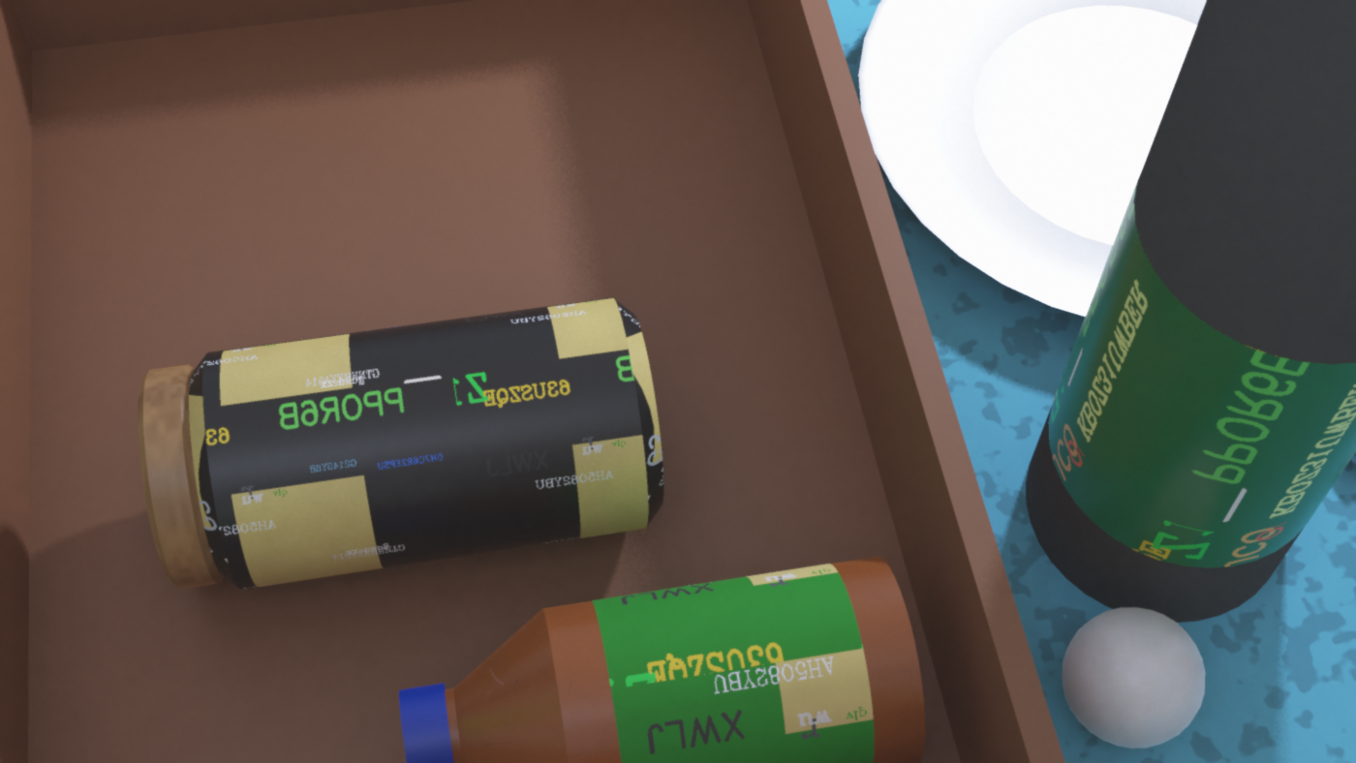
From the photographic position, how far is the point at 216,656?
22.61 inches

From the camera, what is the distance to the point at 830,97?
0.61 m

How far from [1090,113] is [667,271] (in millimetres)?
181

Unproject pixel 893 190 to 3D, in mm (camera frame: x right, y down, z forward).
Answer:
(81, -72, 687)

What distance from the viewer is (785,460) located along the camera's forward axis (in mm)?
618

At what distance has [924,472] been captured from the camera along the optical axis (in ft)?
1.82

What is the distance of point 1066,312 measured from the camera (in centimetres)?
65.8

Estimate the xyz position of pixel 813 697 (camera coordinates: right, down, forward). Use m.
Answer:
(0.038, 0.089, 0.509)

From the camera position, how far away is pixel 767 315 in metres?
0.65

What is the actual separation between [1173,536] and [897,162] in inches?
7.52

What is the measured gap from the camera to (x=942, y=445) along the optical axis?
1.770ft

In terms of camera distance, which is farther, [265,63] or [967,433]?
[265,63]

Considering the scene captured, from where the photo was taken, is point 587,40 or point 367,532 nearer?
point 367,532

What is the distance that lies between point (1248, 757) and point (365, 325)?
32.9 cm

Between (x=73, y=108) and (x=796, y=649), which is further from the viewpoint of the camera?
(x=73, y=108)

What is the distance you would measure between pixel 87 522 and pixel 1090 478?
32.4 cm

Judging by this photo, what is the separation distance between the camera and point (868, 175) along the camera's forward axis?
59.4 cm
